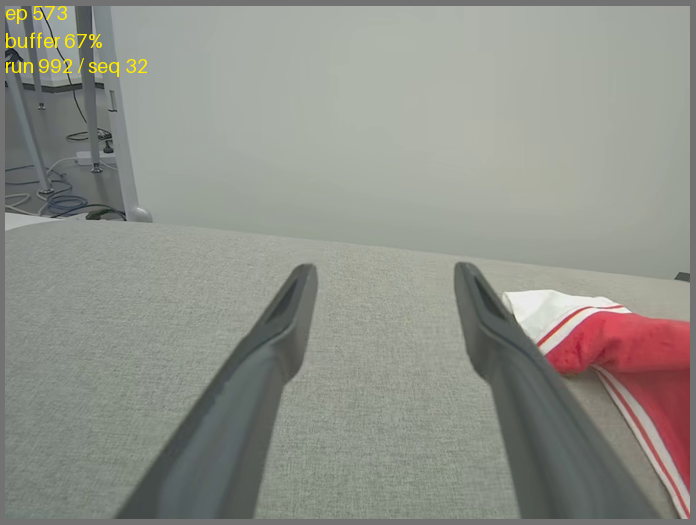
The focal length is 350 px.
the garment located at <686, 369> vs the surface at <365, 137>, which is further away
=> The surface at <365, 137>, it's more distant.
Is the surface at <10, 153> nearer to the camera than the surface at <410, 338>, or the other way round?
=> The surface at <410, 338> is the nearer one.
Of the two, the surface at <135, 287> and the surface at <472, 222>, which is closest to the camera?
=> It looks like the surface at <135, 287> is nearer.
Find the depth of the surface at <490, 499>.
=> I'd estimate 20.0 cm.
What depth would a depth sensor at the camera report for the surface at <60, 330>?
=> The surface at <60, 330> sits about 27.0 cm away.
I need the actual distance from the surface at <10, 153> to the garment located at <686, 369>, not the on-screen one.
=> About 215.0 cm.
